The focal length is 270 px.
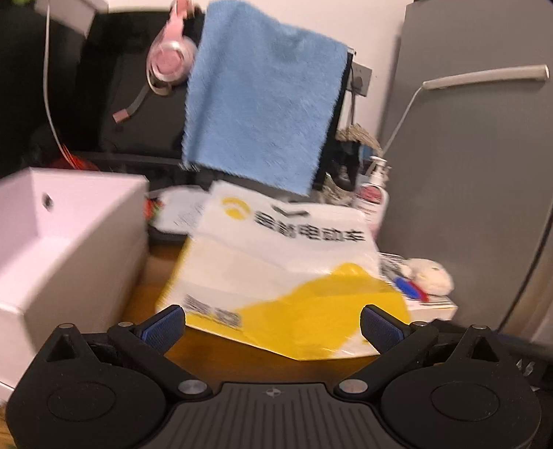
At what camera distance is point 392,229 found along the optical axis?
577mm

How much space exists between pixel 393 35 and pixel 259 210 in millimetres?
678

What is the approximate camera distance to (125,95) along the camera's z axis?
0.45 m

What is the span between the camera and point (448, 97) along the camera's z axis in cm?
41.6

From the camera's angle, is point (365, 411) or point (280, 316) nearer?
point (365, 411)

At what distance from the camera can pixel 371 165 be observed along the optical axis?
1.774ft

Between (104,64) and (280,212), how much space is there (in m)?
0.49

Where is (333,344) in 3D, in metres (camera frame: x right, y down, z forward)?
(0.060, 0.123, 0.259)

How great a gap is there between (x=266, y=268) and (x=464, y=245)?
1.076ft

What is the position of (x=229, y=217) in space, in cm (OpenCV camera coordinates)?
(-7.0, -1.1, 40.8)

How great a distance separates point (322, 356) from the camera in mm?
245

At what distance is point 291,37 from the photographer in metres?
0.47

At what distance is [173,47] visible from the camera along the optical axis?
393mm

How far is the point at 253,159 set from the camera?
55.9cm

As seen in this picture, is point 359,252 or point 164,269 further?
point 359,252

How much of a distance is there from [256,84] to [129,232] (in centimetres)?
38.3

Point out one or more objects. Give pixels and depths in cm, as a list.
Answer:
- white box [54,251]: 29.5 cm
- shopping bag [285,266]: 39.4 cm
